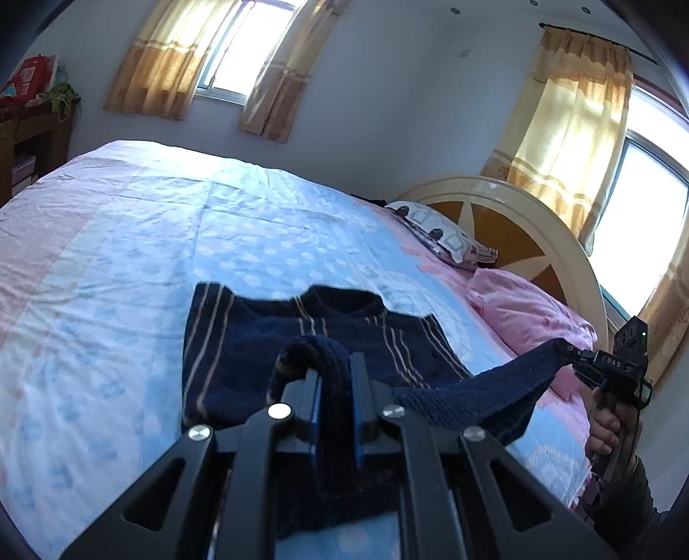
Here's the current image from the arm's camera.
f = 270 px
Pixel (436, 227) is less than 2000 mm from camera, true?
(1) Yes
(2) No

1

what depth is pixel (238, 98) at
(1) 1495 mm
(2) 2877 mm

1

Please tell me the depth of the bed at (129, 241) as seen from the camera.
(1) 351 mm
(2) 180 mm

1

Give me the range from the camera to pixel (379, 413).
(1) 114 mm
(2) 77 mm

2

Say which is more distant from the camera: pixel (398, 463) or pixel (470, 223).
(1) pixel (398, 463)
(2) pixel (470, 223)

2

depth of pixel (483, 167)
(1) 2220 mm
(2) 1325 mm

2

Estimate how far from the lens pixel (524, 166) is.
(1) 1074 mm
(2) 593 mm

1

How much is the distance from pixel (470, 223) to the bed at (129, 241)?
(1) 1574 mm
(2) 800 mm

1

